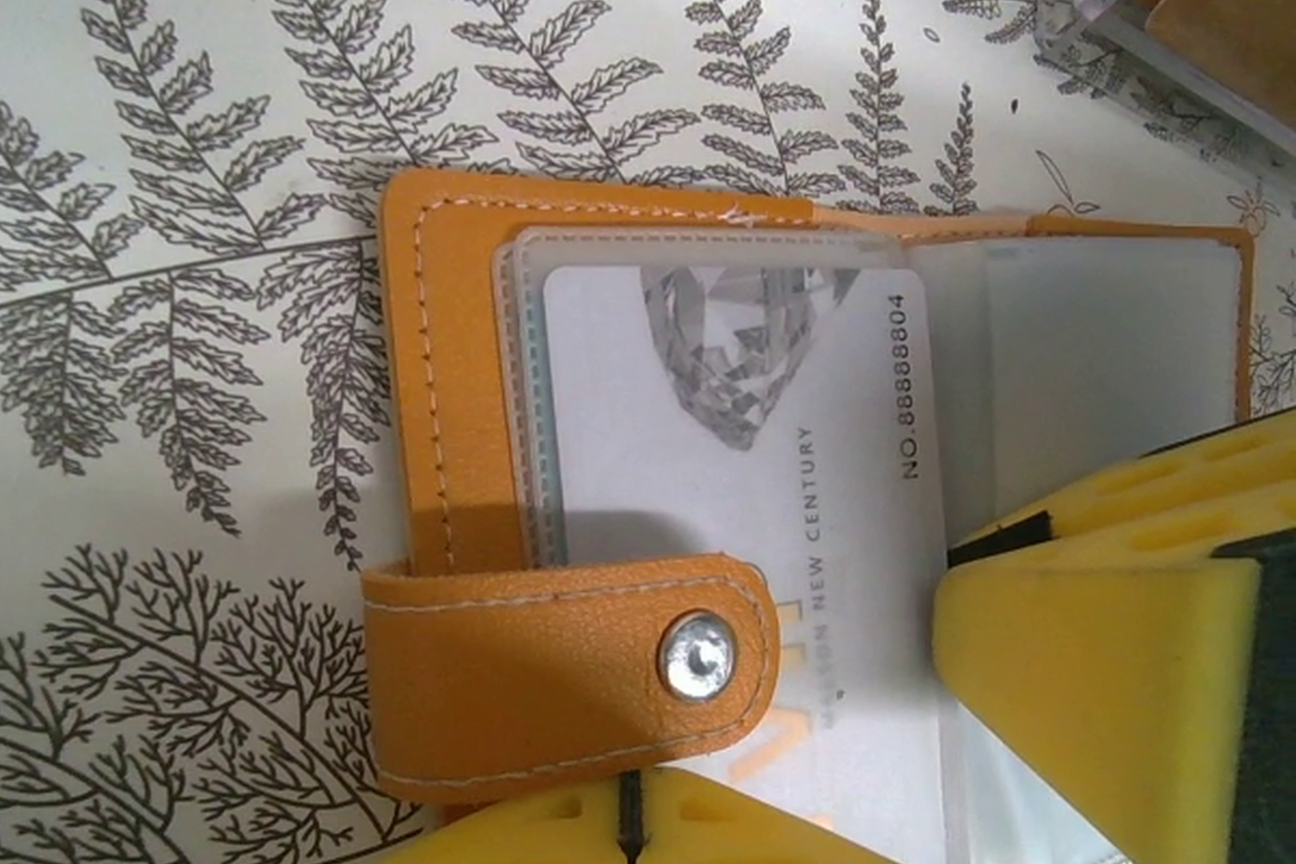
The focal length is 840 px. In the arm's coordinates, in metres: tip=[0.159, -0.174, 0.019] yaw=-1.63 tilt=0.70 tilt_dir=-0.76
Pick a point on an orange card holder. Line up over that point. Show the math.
Orange card holder: pixel (456, 416)
Going straight down, the gripper lands at: (591, 790)
Error right in the picture: about -0.019 m
Error up in the picture: about 0.044 m
Picture right, in the arm's axes = (cos(yaw), sin(yaw)) = (cos(-1.63), sin(-1.63)) = (-0.059, -0.998)
Picture up, in the arm's axes = (-sin(yaw), cos(yaw)) = (0.998, -0.059)
Move = error right * picture right + error up * picture up = -0.019 * (-0.059, -0.998) + 0.044 * (0.998, -0.059) = (0.045, 0.016) m
Target = tip + move = (0.159, -0.174) + (0.045, 0.016) = (0.204, -0.158) m
Distance to move = sqrt(0.045^2 + 0.016^2) = 0.048 m
Lined up before the move (within 0.02 m)? 0.048 >= 0.02, so no
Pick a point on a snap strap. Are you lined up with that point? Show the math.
Snap strap: pixel (563, 675)
Going straight down, the gripper lands at: (591, 790)
Error right in the picture: about -0.011 m
Error up in the picture: about 0.017 m
Picture right, in the arm's axes = (cos(yaw), sin(yaw)) = (cos(-1.63), sin(-1.63)) = (-0.059, -0.998)
Picture up, in the arm's axes = (-sin(yaw), cos(yaw)) = (0.998, -0.059)
Move = error right * picture right + error up * picture up = -0.011 * (-0.059, -0.998) + 0.017 * (0.998, -0.059) = (0.018, 0.010) m
Target = tip + move = (0.159, -0.174) + (0.018, 0.010) = (0.177, -0.164) m
Distance to move = sqrt(0.018^2 + 0.010^2) = 0.021 m
Lined up (within 0.02 m)? 0.021 >= 0.02, so no
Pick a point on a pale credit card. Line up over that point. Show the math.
Pale credit card: pixel (760, 416)
Going straight down, the gripper lands at: (591, 790)
Error right in the picture: about 0.018 m
Error up in the picture: about 0.046 m
Picture right, in the arm's axes = (cos(yaw), sin(yaw)) = (cos(-1.63), sin(-1.63)) = (-0.059, -0.998)
Picture up, in the arm's axes = (-sin(yaw), cos(yaw)) = (0.998, -0.059)
Move = error right * picture right + error up * picture up = 0.018 * (-0.059, -0.998) + 0.046 * (0.998, -0.059) = (0.045, -0.021) m
Target = tip + move = (0.159, -0.174) + (0.045, -0.021) = (0.204, -0.195) m
Distance to move = sqrt(0.045^2 + (-0.021)^2) = 0.050 m
Lined up before the move (within 0.02 m)? 0.050 >= 0.02, so no
